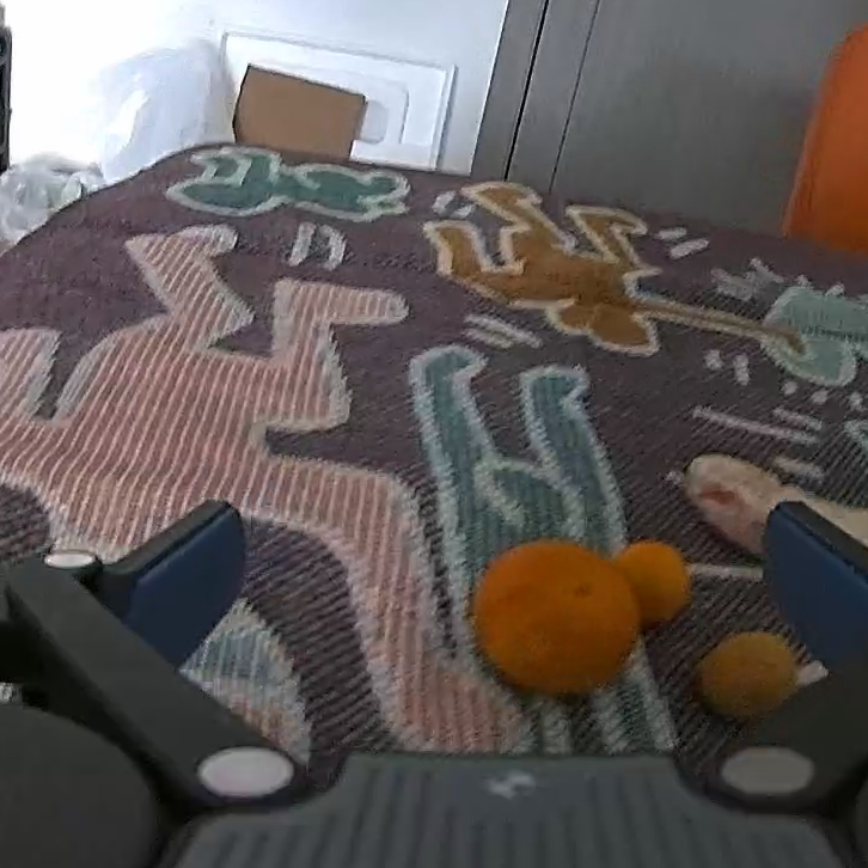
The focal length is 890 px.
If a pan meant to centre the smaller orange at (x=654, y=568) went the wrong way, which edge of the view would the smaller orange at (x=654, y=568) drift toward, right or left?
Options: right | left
right
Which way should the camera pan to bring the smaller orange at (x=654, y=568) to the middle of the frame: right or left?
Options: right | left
right
